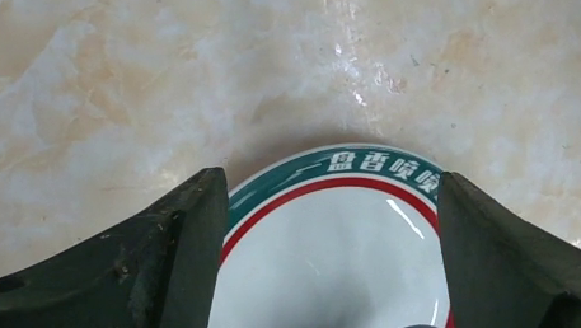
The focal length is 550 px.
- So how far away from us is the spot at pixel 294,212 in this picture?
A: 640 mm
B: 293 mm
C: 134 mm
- B
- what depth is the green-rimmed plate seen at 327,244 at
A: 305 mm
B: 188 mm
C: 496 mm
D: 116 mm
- A
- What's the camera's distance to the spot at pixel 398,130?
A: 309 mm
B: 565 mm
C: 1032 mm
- A
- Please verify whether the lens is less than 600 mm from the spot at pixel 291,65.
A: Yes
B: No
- A
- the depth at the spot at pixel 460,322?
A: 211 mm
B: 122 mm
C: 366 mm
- B
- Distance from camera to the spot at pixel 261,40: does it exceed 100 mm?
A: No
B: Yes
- B
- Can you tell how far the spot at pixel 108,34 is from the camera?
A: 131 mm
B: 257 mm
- B
